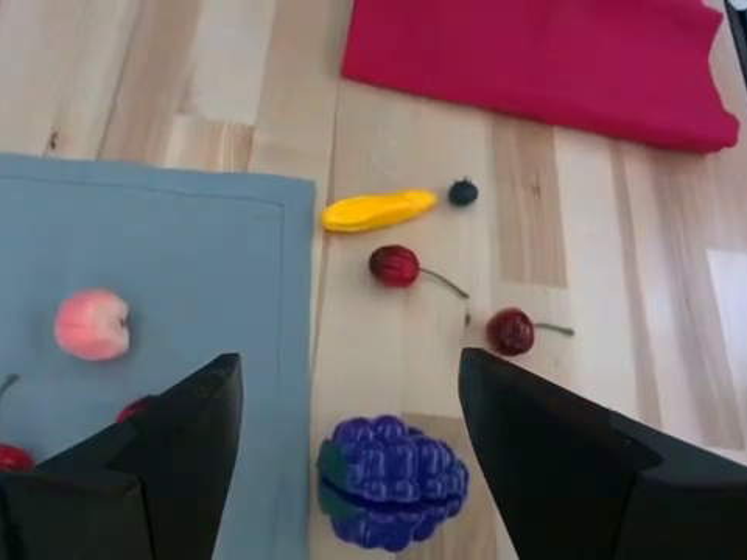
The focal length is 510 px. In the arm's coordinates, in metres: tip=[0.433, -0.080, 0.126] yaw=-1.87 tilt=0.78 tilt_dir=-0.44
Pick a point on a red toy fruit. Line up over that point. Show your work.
Red toy fruit: at (2, 458)
Where the gripper would land: (286, 443)
Gap right in the image ≈ -0.113 m
Gap up in the image ≈ -0.010 m
Image right, in the arm's axes = (cos(yaw), sin(yaw)) = (cos(-1.87), sin(-1.87)) = (-0.295, -0.956)
Image up, in the arm's axes = (-sin(yaw), cos(yaw)) = (0.956, -0.295)
Move = gap right × image right + gap up × image up = -0.113 × (-0.295, -0.956) + (-0.010) × (0.956, -0.295) = (0.024, 0.111) m
Goal = tip + move = (0.433, -0.080) + (0.024, 0.111) = (0.457, 0.031) m
Length of the move = √(0.024² + 0.111²) = 0.114 m
Lined up already (within 0.02 m)? 0.114 ≥ 0.02, so no
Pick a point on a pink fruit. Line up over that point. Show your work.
Pink fruit: at (91, 319)
Where the gripper would land: (286, 443)
Gap right in the image ≈ -0.085 m
Gap up in the image ≈ 0.045 m
Image right, in the arm's axes = (cos(yaw), sin(yaw)) = (cos(-1.87), sin(-1.87)) = (-0.295, -0.956)
Image up, in the arm's axes = (-sin(yaw), cos(yaw)) = (0.956, -0.295)
Move = gap right × image right + gap up × image up = -0.085 × (-0.295, -0.956) + 0.045 × (0.956, -0.295) = (0.068, 0.068) m
Goal = tip + move = (0.433, -0.080) + (0.068, 0.068) = (0.501, -0.012) m
Length of the move = √(0.068² + 0.068²) = 0.096 m
Lined up already (within 0.02 m)? 0.096 ≥ 0.02, so no
